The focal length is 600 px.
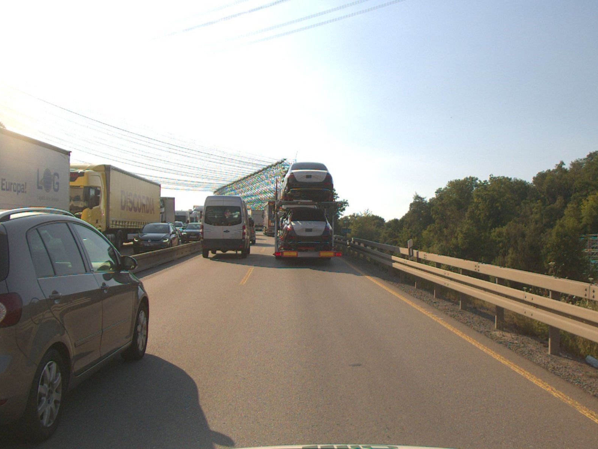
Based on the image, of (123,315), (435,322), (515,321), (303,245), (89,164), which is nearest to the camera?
(123,315)

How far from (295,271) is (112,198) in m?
13.2

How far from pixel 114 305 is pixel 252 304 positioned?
6.06 meters

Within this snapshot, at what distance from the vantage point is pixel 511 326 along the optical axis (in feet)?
33.3

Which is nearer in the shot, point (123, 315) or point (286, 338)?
point (123, 315)

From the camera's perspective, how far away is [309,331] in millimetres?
8965

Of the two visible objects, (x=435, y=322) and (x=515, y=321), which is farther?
(x=515, y=321)

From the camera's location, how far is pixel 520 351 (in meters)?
7.41

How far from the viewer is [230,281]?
16.2 metres

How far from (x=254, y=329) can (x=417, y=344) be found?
2484 millimetres

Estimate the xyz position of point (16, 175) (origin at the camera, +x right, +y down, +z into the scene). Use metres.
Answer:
(-8.59, -1.43, 18.65)

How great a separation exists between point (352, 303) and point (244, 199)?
53.1 ft

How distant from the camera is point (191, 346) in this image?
25.2 ft

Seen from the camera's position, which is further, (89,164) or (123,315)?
(89,164)

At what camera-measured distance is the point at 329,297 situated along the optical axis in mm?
12999

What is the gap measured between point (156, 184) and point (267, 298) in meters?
29.8

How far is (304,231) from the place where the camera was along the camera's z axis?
2206cm

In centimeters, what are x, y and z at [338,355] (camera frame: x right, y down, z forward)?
(48, 148, 717)

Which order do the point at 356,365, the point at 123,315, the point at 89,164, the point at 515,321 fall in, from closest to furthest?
the point at 123,315
the point at 356,365
the point at 515,321
the point at 89,164

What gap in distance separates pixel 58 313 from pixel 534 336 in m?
7.12

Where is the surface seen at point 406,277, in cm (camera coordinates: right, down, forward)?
(319, 150, 1781)

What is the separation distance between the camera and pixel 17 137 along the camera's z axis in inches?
730

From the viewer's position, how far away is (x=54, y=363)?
4.34 meters
